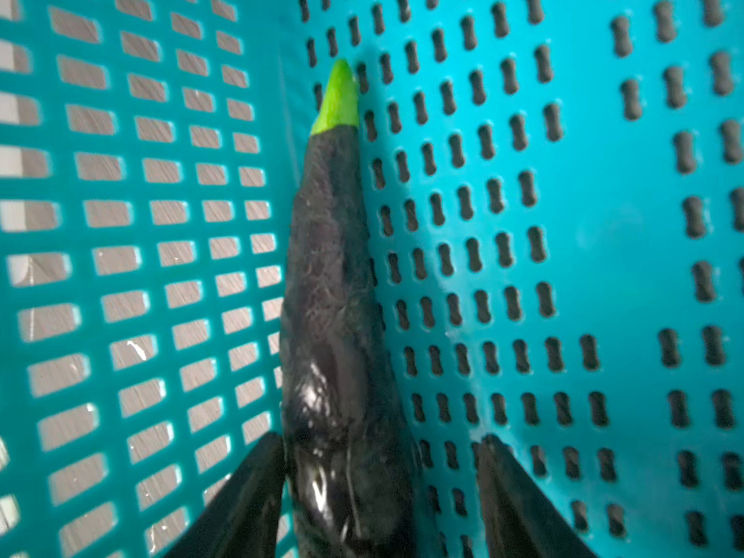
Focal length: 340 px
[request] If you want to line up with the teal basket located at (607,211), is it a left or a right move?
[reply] right
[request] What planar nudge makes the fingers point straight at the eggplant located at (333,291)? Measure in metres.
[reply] left: 0.018 meters, then up: 0.034 meters
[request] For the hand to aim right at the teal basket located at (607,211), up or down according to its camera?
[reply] up
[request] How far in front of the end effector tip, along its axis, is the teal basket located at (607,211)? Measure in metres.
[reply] about 0.025 meters
